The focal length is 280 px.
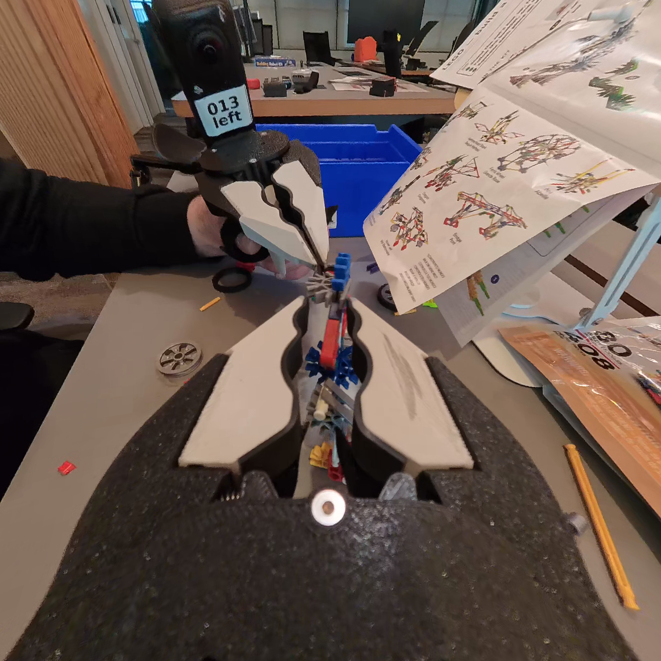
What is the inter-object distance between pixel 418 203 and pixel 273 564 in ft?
0.783

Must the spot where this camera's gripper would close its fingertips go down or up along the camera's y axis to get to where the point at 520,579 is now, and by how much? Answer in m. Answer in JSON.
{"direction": "down", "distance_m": 0.054}

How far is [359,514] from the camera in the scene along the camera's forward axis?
50mm

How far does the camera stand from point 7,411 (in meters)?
0.236

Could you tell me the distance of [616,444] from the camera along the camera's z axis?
18.7cm

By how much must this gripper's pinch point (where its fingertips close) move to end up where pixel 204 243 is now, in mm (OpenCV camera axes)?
(-148, -88, 174)

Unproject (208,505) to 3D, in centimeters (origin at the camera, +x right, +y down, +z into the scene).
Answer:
(-2.3, 3.2, 5.1)

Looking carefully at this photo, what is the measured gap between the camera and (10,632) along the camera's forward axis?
5.43 inches

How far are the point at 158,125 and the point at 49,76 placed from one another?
27.3 cm

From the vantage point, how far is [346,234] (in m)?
0.414

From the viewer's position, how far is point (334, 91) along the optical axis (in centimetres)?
78.8

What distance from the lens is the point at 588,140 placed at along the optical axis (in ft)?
0.547

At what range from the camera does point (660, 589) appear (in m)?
0.153

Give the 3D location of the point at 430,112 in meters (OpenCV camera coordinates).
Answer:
(0.266, -0.579, 0.735)

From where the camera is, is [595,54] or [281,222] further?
[595,54]

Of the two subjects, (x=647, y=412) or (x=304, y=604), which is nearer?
(x=304, y=604)

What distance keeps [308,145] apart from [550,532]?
0.569 metres

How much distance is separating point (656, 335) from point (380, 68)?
4.759 meters

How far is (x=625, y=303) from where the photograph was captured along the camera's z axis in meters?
0.322

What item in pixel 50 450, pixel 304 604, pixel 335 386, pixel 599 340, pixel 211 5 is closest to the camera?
pixel 304 604

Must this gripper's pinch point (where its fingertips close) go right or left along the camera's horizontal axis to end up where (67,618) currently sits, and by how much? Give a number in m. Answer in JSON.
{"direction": "left", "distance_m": 0.040}

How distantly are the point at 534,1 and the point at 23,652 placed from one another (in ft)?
1.622

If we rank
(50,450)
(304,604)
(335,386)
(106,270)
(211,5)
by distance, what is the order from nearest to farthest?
(304,604), (335,386), (211,5), (50,450), (106,270)

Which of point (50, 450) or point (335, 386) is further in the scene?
point (50, 450)

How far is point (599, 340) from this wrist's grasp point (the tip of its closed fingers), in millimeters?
291

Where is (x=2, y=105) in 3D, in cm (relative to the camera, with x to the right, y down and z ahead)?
(-61.2, -42.0, 51.7)

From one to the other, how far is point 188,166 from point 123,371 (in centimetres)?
37.3
